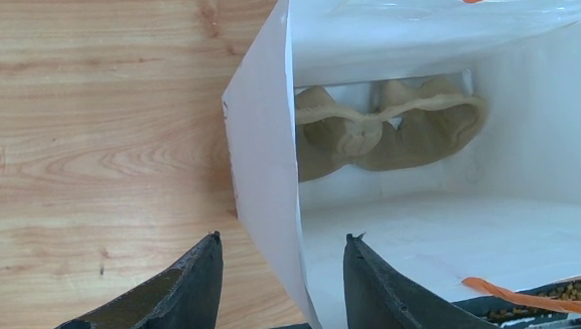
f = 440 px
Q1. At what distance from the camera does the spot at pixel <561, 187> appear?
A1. 0.290m.

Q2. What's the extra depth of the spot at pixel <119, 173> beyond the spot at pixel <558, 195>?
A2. 0.078m.

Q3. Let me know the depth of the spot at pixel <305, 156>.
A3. 0.373m.

